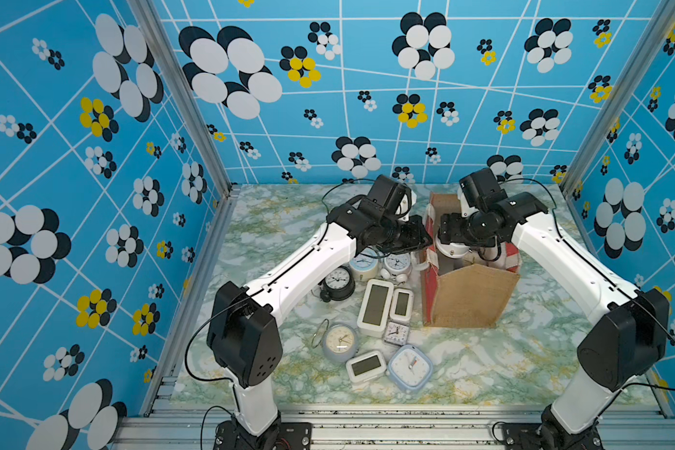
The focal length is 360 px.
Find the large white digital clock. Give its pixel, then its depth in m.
(373, 317), 0.891 m
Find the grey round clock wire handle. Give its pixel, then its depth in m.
(338, 341), 0.847 m
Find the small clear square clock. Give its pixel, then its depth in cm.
(395, 333), 88.1 cm
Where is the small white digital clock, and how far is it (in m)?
(401, 309), 0.916 m
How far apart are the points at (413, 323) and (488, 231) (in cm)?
38.9
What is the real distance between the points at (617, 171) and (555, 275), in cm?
67.5
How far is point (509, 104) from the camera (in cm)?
103.5
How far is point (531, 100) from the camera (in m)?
1.017
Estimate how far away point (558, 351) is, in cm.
87.8
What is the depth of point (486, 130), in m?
1.101
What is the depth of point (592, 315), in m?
0.485
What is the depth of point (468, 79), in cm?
97.9
